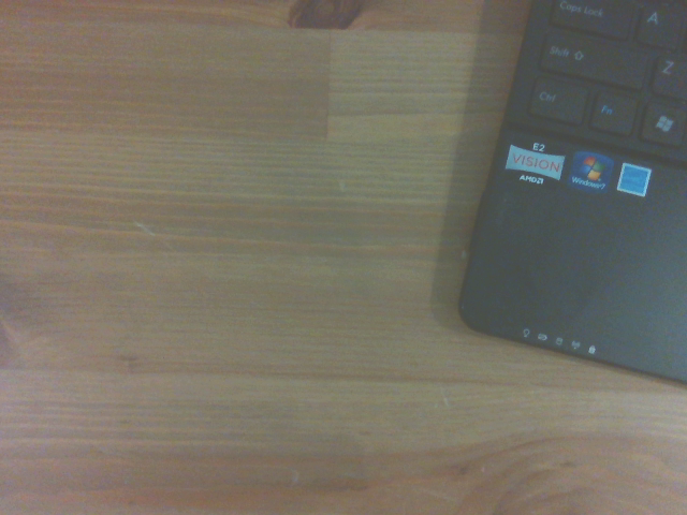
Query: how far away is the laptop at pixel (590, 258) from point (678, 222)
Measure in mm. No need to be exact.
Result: About 34 millimetres
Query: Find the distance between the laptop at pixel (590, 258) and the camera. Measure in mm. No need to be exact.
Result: About 235 millimetres
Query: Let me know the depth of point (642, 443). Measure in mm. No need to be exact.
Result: About 234 millimetres
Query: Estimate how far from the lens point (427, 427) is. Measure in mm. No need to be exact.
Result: About 236 millimetres
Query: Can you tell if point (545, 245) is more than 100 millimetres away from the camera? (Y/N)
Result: Y
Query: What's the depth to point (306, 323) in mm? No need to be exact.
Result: About 243 millimetres
